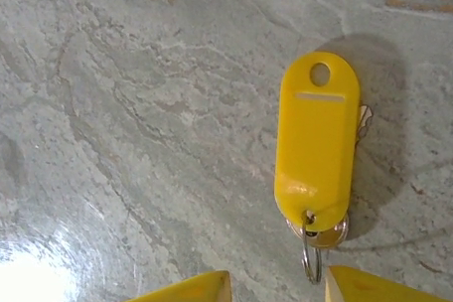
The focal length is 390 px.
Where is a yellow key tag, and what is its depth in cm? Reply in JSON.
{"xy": [317, 135], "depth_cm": 10.2}
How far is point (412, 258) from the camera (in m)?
0.102
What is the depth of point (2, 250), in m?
0.178
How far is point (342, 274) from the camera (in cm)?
8.6
